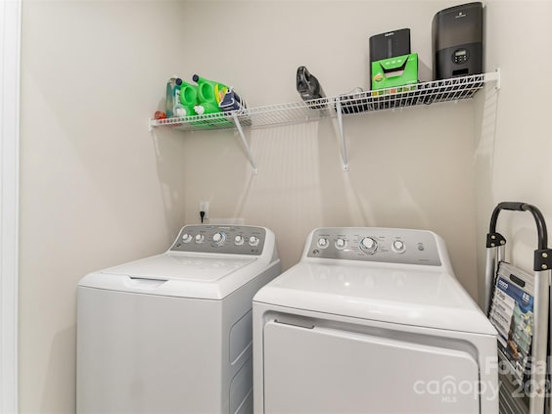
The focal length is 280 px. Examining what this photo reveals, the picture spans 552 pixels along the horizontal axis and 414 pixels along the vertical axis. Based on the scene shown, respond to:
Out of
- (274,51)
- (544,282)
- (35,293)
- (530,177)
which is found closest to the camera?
(544,282)

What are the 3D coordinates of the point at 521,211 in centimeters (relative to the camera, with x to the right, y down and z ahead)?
(80, 2, 92)

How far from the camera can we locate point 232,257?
1484 mm

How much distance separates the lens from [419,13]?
59.5 inches

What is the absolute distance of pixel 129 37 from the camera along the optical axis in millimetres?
1530

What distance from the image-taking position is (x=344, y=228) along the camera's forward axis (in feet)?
4.72

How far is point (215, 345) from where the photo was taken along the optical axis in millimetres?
939

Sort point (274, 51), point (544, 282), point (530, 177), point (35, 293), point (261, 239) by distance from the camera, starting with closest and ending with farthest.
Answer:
point (544, 282), point (530, 177), point (35, 293), point (261, 239), point (274, 51)

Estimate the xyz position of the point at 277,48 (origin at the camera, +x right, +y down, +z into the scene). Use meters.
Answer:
(0.01, -1.01, 1.79)

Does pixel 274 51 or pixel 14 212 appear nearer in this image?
pixel 14 212

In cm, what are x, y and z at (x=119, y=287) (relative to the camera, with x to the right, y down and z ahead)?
(-59, 30, 105)

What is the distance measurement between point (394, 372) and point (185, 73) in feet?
6.96

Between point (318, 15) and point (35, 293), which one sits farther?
point (318, 15)

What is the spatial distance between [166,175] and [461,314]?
1.68 m

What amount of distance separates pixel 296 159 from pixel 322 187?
246 mm

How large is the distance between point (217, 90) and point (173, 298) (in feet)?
3.87

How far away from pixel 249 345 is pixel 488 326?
2.71 feet

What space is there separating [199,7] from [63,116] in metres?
1.38

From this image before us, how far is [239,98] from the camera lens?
5.34 feet

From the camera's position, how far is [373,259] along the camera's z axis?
1322 millimetres

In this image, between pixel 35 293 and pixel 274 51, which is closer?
pixel 35 293

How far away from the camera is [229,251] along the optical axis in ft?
5.02

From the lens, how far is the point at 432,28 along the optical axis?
1.41 metres
